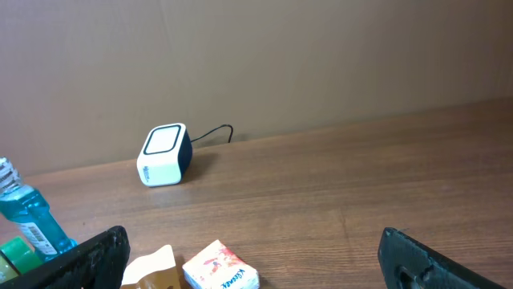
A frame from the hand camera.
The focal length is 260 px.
Q: Would the white barcode scanner need a longer hook than the green-lidded jar to pull it in to the camera?
A: Yes
Q: If the items were listed from top to bottom as they appear in the image, would the white barcode scanner come before the green-lidded jar?
A: Yes
Q: Ranked by vertical place in the image, with rank 1 nearest the top edge, which of the white barcode scanner or the green-lidded jar has the higher-numbered rank?
A: The green-lidded jar
Q: Suppose the white barcode scanner and the blue liquid bottle at pixel (24, 205) traded spots. Would the white barcode scanner then be nearer the camera than the blue liquid bottle at pixel (24, 205)?
A: Yes
Q: If an object at the centre and the green-lidded jar were listed from left to right, would the green-lidded jar be listed before or after the centre object?
A: Before
Q: Should a stitched panorama frame go on the right or left edge to reveal more space on the side of the gripper opposite the blue liquid bottle at pixel (24, 205)?
A: Right
